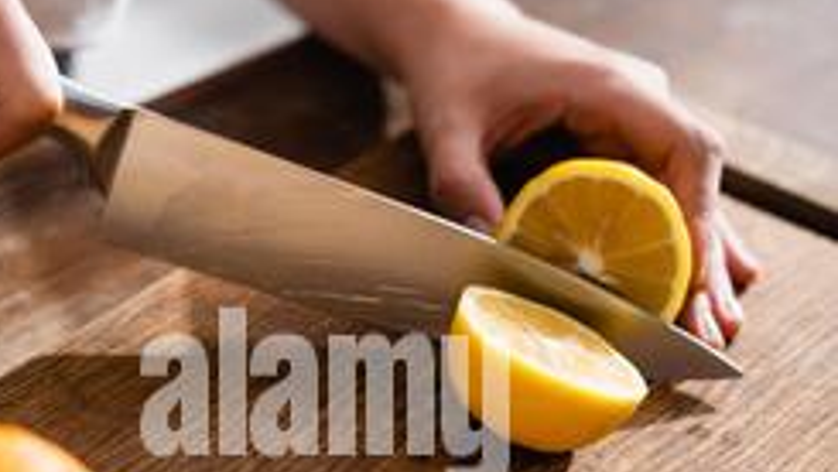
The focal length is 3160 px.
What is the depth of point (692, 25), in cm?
116.1
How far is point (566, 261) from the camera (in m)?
0.97
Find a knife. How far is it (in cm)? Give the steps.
Location: (330, 237)
Endpoints: (63, 135), (733, 374)
Size in pixels = sqrt((733 - 63)**2 + (374 - 135)**2) = 711 px
Physical size ~ 21.1 cm
Depth = focal length * physical size / size in pixels = 3160 * 21.1 / 711 = 93.8 cm
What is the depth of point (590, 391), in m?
0.89
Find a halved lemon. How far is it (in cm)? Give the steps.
Location: (538, 374)
Endpoints: (453, 323), (627, 418)
Size in pixels = sqrt((627 - 453)**2 + (418 - 323)**2) = 198 px
Physical size ~ 5.7 cm
Depth = focal length * physical size / size in pixels = 3160 * 5.7 / 198 = 91.0 cm
